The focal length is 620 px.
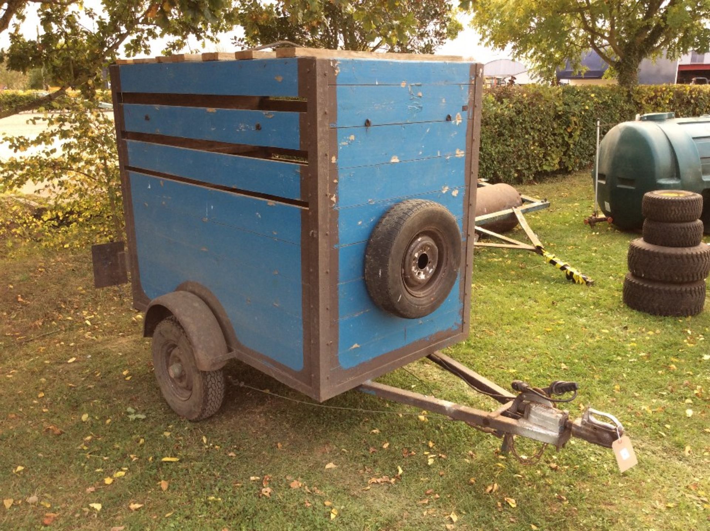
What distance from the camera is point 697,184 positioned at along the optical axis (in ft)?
29.7

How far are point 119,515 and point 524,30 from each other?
19.5 metres

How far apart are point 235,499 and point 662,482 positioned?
2584 millimetres

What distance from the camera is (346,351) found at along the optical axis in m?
3.64

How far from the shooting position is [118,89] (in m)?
4.59

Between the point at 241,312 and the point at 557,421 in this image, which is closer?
the point at 557,421

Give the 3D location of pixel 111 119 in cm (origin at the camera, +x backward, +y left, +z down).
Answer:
(-725, 283, -170)

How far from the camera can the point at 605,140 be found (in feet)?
32.3

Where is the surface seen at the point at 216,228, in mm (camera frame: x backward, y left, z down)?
(-3979, 881, -235)

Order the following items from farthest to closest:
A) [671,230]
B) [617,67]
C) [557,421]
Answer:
[617,67] > [671,230] > [557,421]

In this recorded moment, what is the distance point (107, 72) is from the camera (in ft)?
21.5

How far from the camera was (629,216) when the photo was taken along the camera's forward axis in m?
9.44

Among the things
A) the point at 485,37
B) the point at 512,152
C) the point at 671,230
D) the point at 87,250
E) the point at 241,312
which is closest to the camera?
the point at 241,312

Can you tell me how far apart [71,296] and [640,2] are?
17455mm

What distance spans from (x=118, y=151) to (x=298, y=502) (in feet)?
9.59

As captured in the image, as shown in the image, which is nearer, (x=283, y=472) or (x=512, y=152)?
(x=283, y=472)

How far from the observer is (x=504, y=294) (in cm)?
702

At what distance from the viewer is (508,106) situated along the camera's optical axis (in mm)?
13273

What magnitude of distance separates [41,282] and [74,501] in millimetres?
4403

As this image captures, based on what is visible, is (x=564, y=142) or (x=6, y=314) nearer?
(x=6, y=314)

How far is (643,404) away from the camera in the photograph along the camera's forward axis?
467cm

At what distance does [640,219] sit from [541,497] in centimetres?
687

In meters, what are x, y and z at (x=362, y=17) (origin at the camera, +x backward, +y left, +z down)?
(-6.46, -0.08, -2.56)
